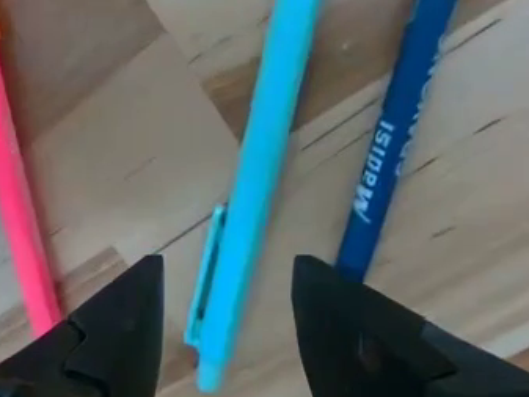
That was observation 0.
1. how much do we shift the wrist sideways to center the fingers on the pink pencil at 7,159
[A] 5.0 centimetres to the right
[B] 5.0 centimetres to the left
[B]
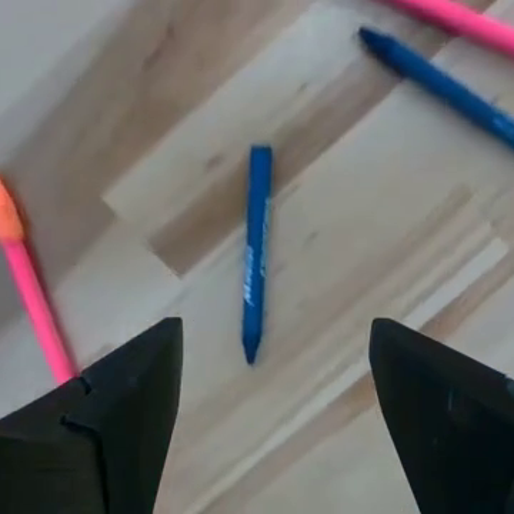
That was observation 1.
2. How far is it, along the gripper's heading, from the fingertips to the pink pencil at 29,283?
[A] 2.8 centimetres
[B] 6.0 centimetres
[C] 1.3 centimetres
[B]
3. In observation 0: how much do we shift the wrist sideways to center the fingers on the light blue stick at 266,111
0.6 centimetres to the right
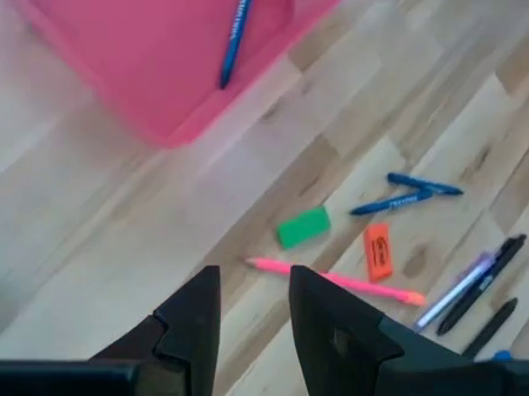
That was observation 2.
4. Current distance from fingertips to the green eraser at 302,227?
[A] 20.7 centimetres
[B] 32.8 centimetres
[A]
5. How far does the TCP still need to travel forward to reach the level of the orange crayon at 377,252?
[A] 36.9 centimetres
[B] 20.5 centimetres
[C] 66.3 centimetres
[B]
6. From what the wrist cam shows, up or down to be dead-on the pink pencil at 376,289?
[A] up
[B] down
[B]
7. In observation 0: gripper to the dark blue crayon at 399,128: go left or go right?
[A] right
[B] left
[A]
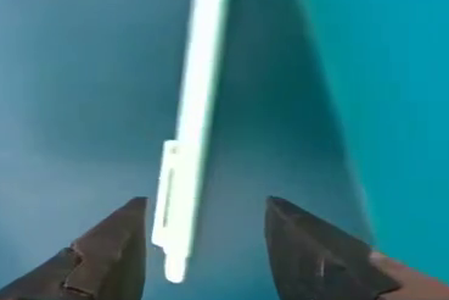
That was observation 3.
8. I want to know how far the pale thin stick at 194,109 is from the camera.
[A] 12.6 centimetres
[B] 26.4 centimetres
[A]
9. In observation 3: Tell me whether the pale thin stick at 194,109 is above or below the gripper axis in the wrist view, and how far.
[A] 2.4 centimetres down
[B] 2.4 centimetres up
[B]
